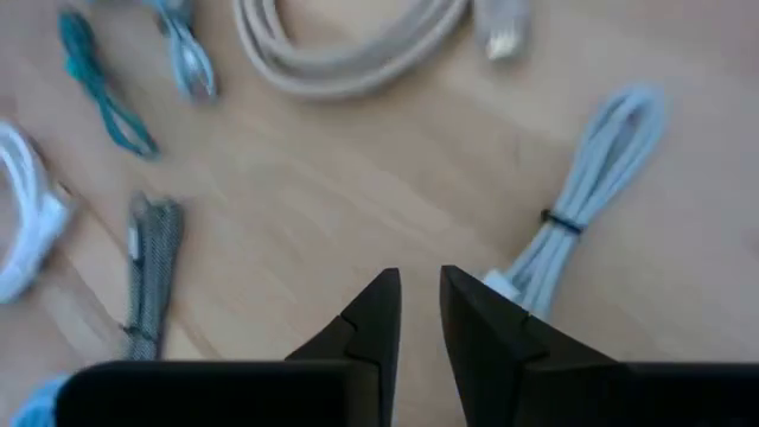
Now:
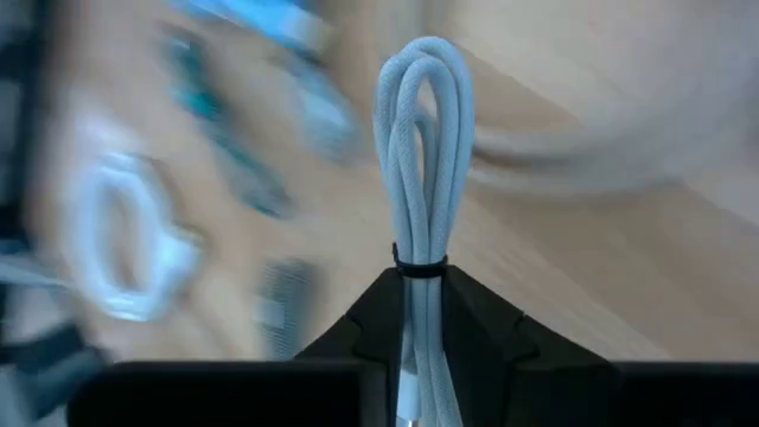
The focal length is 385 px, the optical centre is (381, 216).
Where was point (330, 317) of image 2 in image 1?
[191, 242]
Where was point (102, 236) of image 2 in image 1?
out of view
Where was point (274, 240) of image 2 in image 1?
[145, 184]
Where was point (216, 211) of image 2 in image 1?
[92, 170]
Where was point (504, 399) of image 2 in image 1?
on the gripper
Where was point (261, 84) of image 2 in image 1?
[140, 49]
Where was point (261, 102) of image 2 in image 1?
[139, 64]
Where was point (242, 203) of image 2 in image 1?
[118, 157]
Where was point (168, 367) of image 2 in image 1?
on the gripper
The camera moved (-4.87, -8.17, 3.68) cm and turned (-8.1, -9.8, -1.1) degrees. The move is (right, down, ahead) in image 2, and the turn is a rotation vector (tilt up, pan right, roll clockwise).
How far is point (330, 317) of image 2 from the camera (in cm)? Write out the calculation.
In image 1: (191, 242)
Lens distortion: small
Corrected for the turn = (191, 242) rotated by (8.1, 9.8, 1.1) degrees = (267, 185)
Disparity in y = 185 - 317 = -132 px
Pixels from centre = 185 - 216 = -31 px
Depth = (focal length × move down - pixels from centre × move ahead) / disparity = (385 × (-8.17) - (-31) × 3.68) / (-132) = (-3145.45 - (-114.08)) / (-132) = -3031.37 / (-132) = 23.0 cm
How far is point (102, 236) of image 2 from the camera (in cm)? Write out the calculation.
In image 1: out of view, so can't triangulate
Estimated depth ≈ 38.2 cm
